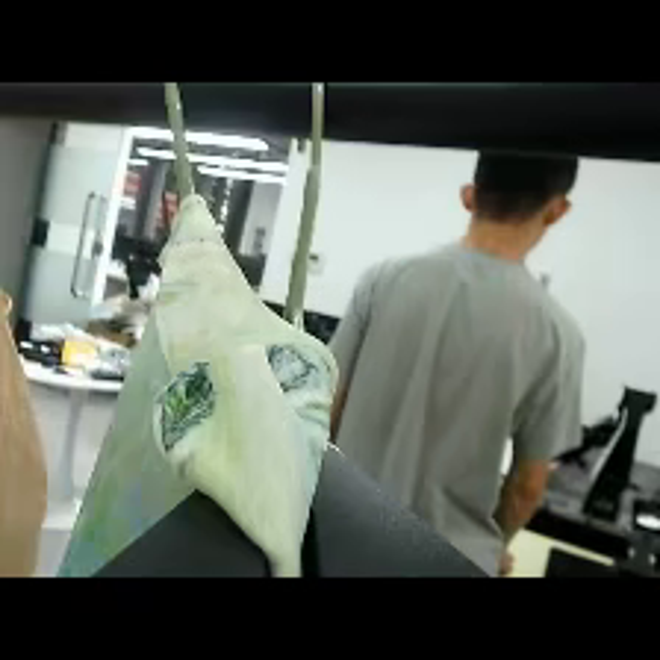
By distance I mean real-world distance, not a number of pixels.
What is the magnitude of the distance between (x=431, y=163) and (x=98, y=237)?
2388mm

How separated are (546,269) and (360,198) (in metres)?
1.404

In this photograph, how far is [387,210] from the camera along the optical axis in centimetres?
492.5

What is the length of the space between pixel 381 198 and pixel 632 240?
169.0cm

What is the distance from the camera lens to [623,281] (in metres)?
4.412

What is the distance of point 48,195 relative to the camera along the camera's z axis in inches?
179.96

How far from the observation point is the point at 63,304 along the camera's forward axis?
4.530 m

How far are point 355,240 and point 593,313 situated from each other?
1.707m

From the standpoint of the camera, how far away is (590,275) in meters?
4.494

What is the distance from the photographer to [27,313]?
456.0cm

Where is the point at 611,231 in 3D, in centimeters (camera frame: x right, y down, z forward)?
(214.3, -87.8, 447.9)

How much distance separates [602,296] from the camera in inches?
175.20

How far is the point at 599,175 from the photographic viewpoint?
4561mm

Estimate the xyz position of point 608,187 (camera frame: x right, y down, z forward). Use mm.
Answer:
(2147, -1183, 4531)

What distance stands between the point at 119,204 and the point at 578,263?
3.091 meters

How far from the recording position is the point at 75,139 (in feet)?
14.978

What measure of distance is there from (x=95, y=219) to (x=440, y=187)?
240.2 centimetres

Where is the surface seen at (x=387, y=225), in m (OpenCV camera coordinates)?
(0.732, -1.009, 4.917)
